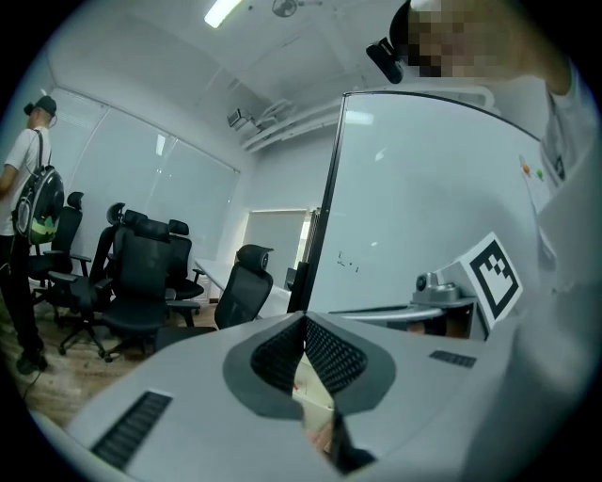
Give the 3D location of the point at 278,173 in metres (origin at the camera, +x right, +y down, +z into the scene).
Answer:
(-0.368, -1.051, 2.079)

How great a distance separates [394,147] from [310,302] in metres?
0.39

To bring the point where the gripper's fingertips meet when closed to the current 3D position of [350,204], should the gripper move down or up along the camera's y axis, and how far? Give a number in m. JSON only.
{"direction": "up", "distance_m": 0.127}

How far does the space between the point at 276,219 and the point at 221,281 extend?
111.0cm

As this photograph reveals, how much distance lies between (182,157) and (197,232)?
1088 mm

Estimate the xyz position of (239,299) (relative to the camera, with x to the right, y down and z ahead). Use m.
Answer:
(-0.412, 0.386, 0.846)

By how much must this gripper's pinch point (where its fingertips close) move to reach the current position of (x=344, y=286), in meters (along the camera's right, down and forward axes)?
(0.071, 0.032, 0.142)

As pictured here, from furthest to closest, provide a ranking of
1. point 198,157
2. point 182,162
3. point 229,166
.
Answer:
point 229,166
point 198,157
point 182,162

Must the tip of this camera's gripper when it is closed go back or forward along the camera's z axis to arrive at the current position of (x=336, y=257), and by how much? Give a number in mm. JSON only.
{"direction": "forward", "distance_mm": 157}

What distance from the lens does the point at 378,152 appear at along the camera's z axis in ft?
0.88

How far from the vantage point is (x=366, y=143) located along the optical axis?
11.11 inches

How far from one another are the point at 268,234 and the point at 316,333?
2.02 meters

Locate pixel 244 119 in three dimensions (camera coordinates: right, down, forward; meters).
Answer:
(-0.924, -1.932, 1.745)

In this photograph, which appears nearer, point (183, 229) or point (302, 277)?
point (302, 277)

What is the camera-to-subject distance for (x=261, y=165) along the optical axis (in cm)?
235.9

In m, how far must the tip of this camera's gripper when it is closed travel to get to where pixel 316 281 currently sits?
0.17

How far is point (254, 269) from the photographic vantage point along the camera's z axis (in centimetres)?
83.7

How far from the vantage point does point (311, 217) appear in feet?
5.53

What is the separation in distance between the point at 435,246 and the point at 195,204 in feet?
7.93

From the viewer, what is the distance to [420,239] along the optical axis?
8.35 inches

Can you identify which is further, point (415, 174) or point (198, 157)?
point (198, 157)

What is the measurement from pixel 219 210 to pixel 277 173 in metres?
1.10

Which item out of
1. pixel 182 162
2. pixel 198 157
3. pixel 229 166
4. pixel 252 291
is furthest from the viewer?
pixel 229 166

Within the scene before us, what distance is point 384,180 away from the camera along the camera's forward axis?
0.835 ft

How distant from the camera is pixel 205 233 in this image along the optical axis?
1930 mm

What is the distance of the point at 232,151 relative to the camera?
6.601 ft

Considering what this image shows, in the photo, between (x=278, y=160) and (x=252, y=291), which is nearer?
(x=252, y=291)
